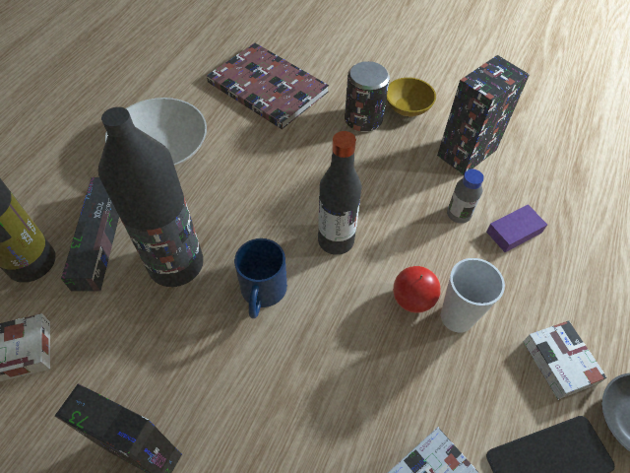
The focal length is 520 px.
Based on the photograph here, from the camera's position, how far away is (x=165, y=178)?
24.80 inches

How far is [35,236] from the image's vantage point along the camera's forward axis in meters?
0.772

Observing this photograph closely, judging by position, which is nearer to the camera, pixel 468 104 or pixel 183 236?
pixel 183 236

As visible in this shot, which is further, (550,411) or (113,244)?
(113,244)

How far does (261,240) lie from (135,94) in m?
0.493

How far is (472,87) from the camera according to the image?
809 mm

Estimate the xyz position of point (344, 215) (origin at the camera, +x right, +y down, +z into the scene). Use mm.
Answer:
(42, -30, 753)

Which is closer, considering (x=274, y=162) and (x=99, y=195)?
(x=99, y=195)

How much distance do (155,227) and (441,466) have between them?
45.6 cm

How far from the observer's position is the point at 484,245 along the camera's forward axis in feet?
2.805

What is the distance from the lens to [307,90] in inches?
40.67

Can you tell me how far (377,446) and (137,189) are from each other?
44.2 centimetres

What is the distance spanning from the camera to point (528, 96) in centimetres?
105.5

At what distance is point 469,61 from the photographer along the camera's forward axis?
1113mm

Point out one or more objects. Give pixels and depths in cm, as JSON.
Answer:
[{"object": "box", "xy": [564, 360], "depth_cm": 72.0}, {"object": "bottle", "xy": [149, 200], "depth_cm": 63.2}]

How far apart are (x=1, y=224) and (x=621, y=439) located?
862 mm

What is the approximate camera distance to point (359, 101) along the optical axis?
929 mm

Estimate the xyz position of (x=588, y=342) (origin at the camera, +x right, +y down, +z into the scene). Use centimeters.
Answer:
(39.8, 15.4, 76.4)
